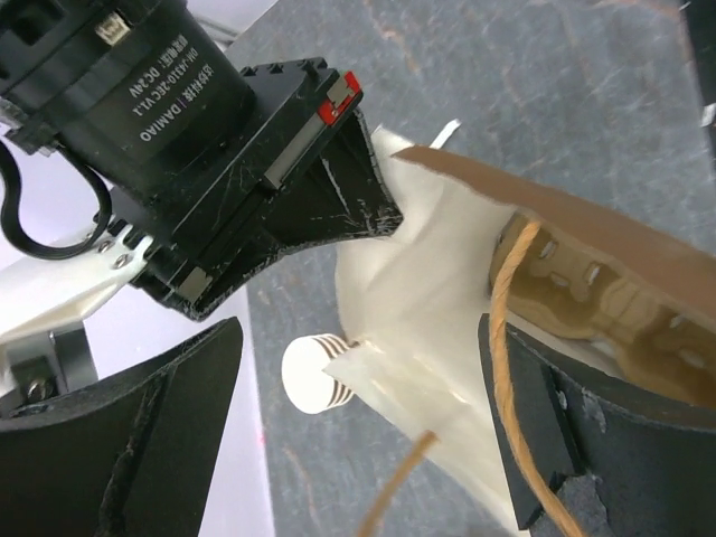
Camera-wise, the spot at pixel (107,20) or the spot at pixel (73,355), which is closer?
=> spot at pixel (107,20)
Looking at this photo, what's the depth of the spot at pixel (403,180) (inches)? Just the number.
=> 8.4
Taking the spot at pixel (329,152) as the reference, how far behind it is the spot at pixel (411,310) in depth (inches)? Just the number.
=> 3.4
Based on this photo, what's the distance between the spot at pixel (411,310) and the spot at pixel (107,20) (inches)? Just the number.
=> 7.8
